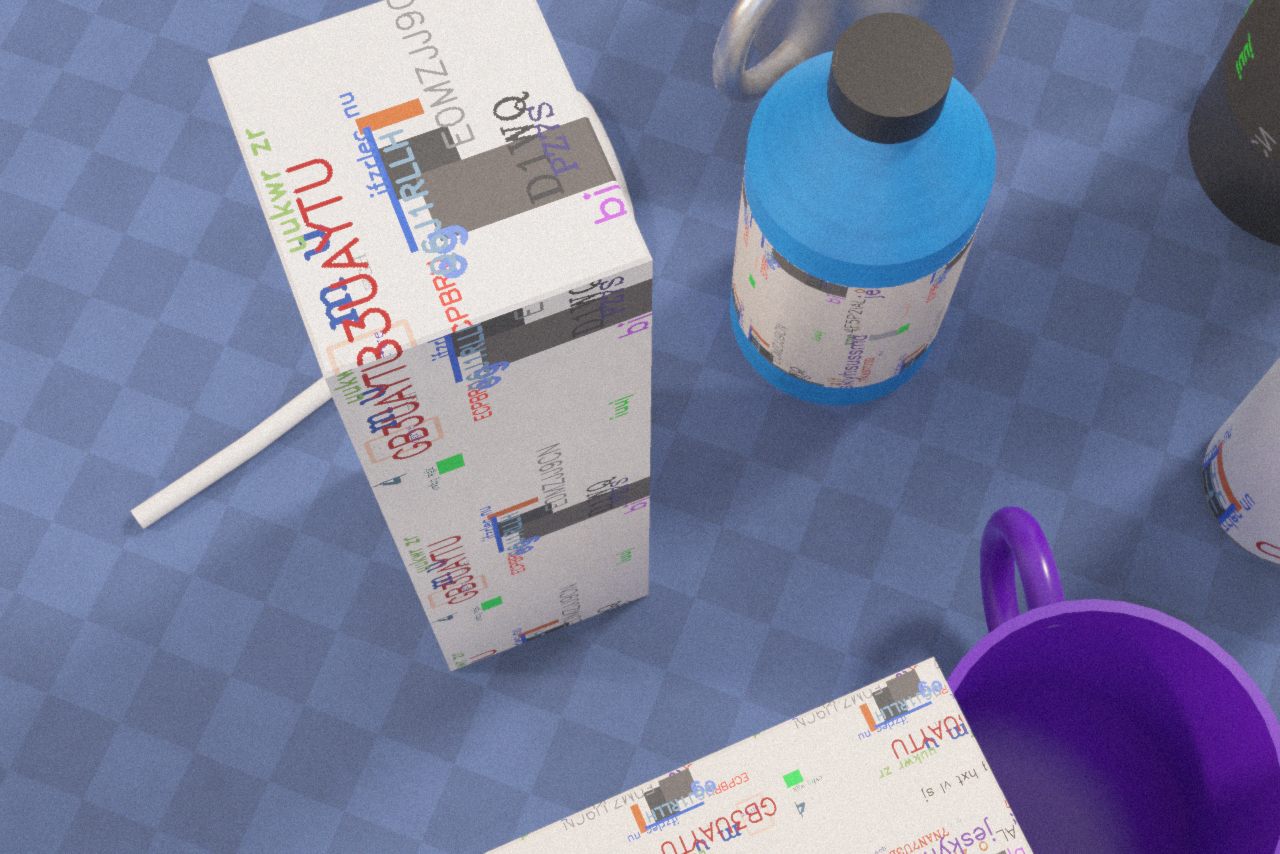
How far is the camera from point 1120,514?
0.547m

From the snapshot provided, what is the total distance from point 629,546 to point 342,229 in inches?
7.04

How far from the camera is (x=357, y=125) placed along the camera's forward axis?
336 mm

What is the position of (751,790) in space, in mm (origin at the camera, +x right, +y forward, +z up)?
(22, 351, -72)

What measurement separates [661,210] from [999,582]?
16.9 centimetres

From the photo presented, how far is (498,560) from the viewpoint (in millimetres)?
451

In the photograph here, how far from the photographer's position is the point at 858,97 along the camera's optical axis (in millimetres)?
435

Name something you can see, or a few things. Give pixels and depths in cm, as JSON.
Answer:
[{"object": "bottle", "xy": [857, 212], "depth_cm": 46.0}]

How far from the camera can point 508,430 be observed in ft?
1.230

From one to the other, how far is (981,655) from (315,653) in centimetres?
20.2

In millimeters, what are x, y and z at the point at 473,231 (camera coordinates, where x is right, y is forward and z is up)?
(-31, 328, 36)

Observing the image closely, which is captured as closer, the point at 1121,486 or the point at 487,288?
the point at 487,288

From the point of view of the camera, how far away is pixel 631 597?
53.3 centimetres

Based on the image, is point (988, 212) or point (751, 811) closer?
point (751, 811)

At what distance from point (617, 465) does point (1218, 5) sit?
32.0 centimetres

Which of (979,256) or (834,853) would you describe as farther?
(979,256)

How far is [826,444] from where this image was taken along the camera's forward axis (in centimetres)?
55.6

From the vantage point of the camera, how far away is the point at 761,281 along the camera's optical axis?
0.510 metres
